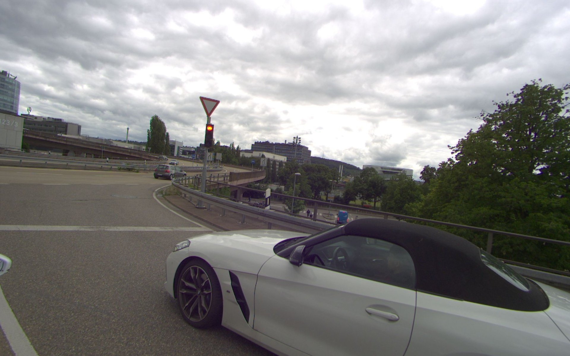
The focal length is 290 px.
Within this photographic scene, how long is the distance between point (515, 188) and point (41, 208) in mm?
17700

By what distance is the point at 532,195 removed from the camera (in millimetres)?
12520

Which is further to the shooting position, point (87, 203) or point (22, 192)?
point (22, 192)

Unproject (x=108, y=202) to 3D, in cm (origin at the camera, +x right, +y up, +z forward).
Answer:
(-647, -59, 1065)

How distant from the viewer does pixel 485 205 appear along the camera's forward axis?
47.7ft

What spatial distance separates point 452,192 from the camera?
1816cm

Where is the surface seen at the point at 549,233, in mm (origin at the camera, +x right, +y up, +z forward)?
(10083, -1735, 11206)

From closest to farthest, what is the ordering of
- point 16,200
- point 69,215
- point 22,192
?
point 69,215 < point 16,200 < point 22,192

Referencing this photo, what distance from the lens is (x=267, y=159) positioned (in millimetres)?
60148

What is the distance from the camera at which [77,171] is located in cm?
2571

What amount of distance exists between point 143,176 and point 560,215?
104 ft

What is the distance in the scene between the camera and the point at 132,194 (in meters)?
14.8

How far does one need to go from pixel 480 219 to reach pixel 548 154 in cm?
428

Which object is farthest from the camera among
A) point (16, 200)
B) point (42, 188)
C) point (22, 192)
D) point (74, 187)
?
point (74, 187)

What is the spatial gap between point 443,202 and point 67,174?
29571 millimetres

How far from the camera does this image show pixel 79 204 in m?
9.50

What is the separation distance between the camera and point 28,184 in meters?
13.2

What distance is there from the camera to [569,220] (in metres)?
11.7

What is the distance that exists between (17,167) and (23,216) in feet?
68.3

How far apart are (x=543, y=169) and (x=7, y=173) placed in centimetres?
2873

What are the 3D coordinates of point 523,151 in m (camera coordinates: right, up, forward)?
(11.32, 1.60, 13.97)

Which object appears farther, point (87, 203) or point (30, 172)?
point (30, 172)

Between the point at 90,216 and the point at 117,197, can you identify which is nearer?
the point at 90,216
